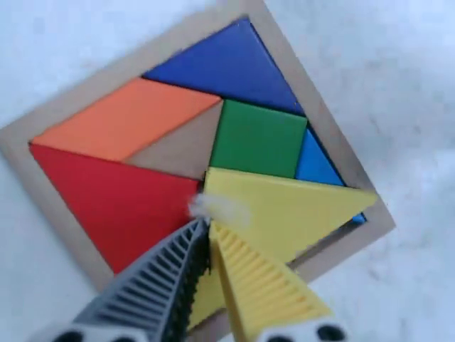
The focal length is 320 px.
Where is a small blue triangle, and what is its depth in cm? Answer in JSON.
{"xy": [313, 160], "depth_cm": 13.3}
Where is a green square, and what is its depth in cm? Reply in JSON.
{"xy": [259, 139], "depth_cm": 13.0}
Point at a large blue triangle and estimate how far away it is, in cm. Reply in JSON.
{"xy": [221, 68], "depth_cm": 12.7}
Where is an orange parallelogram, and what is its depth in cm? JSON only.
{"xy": [121, 117], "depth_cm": 12.7}
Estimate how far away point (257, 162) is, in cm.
13.0
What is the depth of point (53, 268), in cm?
13.7
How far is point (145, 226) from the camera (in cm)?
13.1
